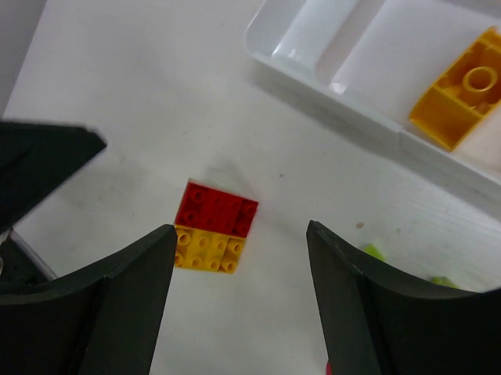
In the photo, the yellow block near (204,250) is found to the left of the gripper.
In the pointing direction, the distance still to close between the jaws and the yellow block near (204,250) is 3 cm.
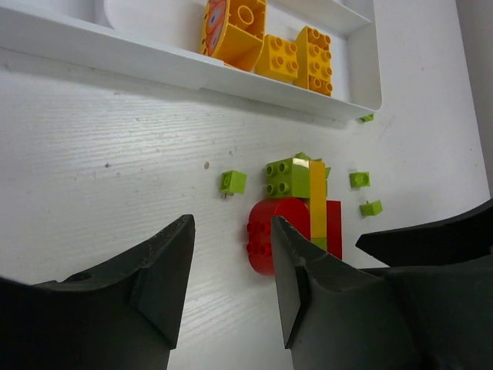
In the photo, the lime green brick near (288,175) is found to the right of the gripper.
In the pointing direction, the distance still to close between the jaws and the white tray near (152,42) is 9 cm.
